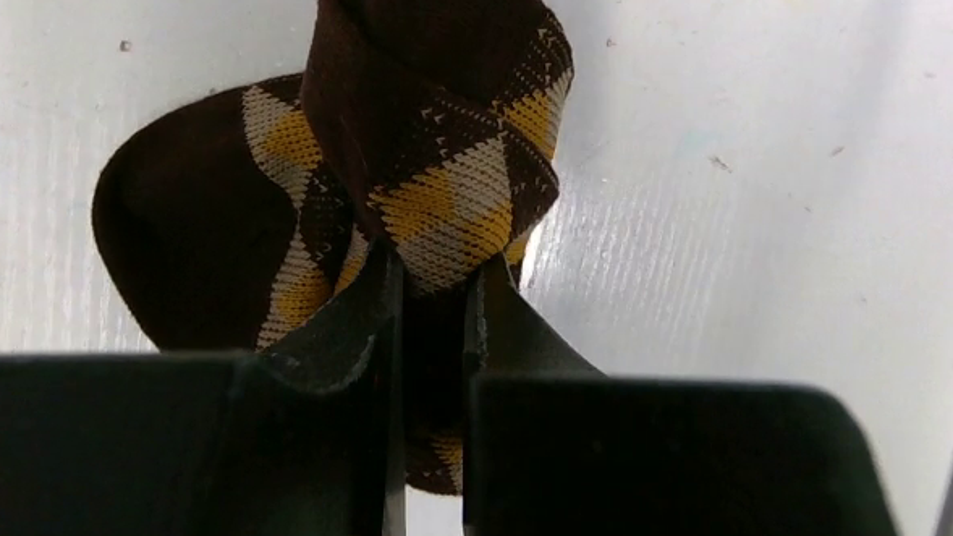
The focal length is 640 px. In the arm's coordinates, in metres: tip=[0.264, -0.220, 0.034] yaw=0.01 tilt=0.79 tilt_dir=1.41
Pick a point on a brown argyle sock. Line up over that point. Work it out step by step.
Brown argyle sock: pixel (241, 208)
Spot straight below the gripper: (438, 229)
Gap right in the picture ~ -0.049 m
Gap up in the picture ~ 0.009 m
Picture right, in the arm's axes = (cos(yaw), sin(yaw)) = (cos(0.01), sin(0.01)) = (1.000, 0.010)
Picture up, in the arm's axes = (-sin(yaw), cos(yaw)) = (-0.010, 1.000)
Move = gap right * picture right + gap up * picture up = -0.049 * (1.000, 0.010) + 0.009 * (-0.010, 1.000) = (-0.049, 0.009) m
New position = tip + move = (0.264, -0.220) + (-0.049, 0.009) = (0.215, -0.211) m
Distance to move = sqrt((-0.049)**2 + 0.009**2) = 0.050 m
Already lined up (within 0.02 m)? 0.050 >= 0.02, so no
